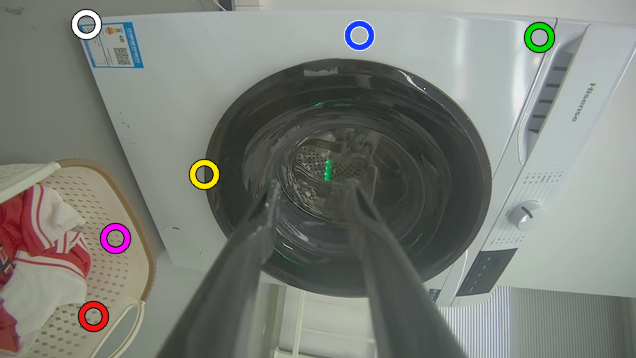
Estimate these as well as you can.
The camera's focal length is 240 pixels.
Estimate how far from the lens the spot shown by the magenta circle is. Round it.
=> 17 in
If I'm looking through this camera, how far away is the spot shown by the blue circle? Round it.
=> 13 in
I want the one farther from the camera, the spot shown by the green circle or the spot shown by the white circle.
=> the spot shown by the white circle
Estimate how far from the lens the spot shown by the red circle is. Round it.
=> 16 in
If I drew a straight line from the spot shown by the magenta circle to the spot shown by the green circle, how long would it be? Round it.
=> 29 in
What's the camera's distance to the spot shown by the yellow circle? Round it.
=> 19 in
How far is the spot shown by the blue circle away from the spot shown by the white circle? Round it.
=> 19 in
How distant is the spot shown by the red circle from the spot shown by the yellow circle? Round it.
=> 12 in
